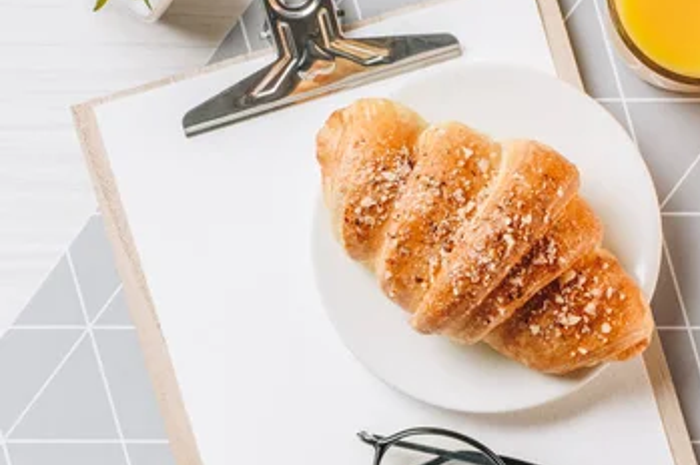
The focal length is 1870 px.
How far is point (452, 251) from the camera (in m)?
0.694
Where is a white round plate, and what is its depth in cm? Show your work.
Location: (498, 119)
Opposite edges: (398, 387), (582, 95)
Size in pixels = √((582 − 398)² + (387 − 95)²) = 345 px
Actual size ≈ 13.5 cm
Distance from the camera = focal length × actual size / size in pixels = 1870 × 13.5 / 345 = 73.2 cm
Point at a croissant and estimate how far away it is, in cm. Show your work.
Location: (478, 239)
Opposite edges: (321, 131), (642, 347)
Size in pixels = √((642 − 321)² + (347 − 131)²) = 387 px
Actual size ≈ 14.5 cm
Distance from the camera = focal length × actual size / size in pixels = 1870 × 14.5 / 387 = 70.1 cm
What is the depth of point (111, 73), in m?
0.758
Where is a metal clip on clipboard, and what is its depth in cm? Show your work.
Location: (311, 51)
Opposite edges: (187, 113), (452, 35)
Size in pixels = √((452 − 187)² + (113 − 35)²) = 276 px
Actual size ≈ 11.0 cm
Distance from the camera = focal length × actual size / size in pixels = 1870 × 11.0 / 276 = 74.5 cm
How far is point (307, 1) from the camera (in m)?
0.738
